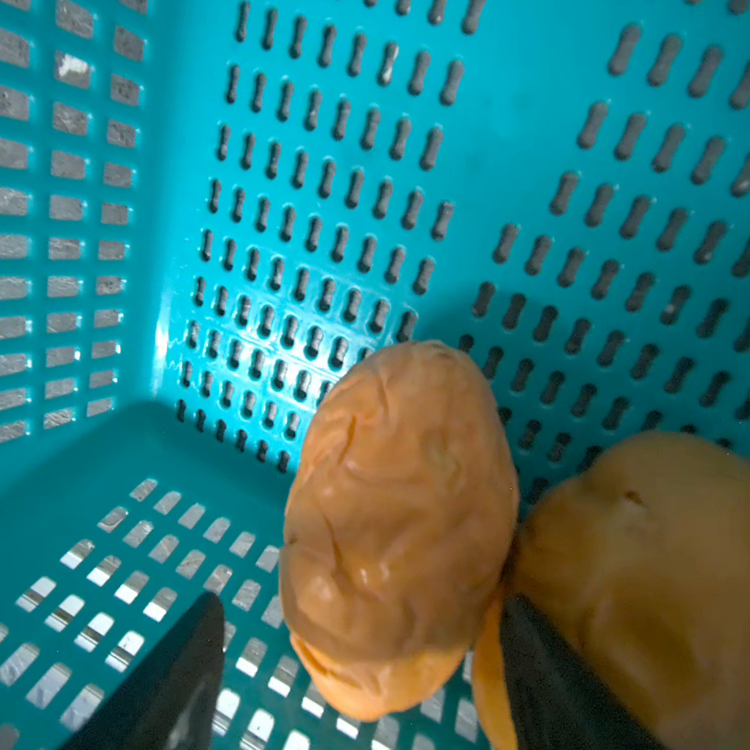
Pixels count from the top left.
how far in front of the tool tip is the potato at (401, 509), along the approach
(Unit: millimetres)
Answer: 6mm.
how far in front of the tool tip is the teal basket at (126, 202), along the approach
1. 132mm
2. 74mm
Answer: 2.
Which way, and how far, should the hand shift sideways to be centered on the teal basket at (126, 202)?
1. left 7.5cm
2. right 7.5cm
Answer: 1.
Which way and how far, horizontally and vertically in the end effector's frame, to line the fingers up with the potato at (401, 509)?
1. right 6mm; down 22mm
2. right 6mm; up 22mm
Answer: 2.
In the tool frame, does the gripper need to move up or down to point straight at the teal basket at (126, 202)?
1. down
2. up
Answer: 2.
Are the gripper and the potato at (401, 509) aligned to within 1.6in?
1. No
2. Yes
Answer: 2.
